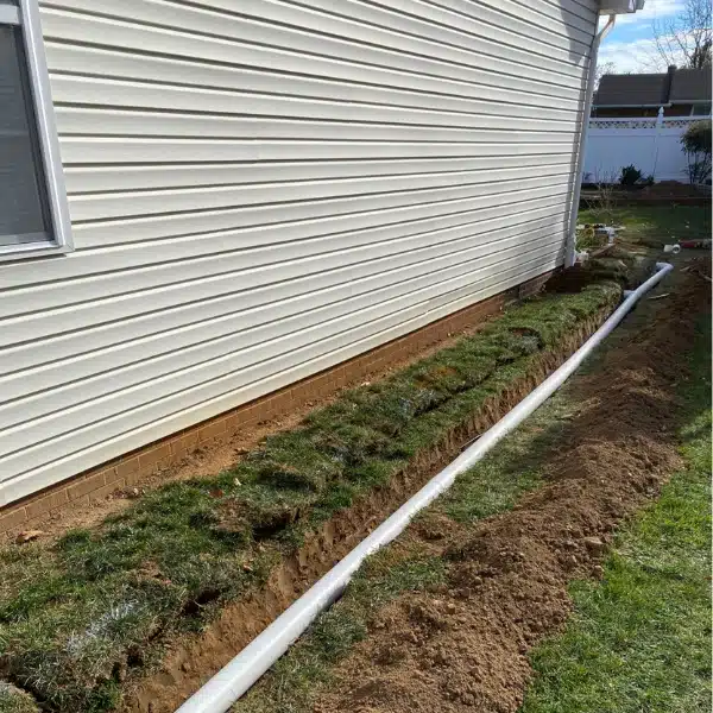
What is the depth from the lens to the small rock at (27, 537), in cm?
340.2
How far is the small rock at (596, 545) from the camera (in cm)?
352.1
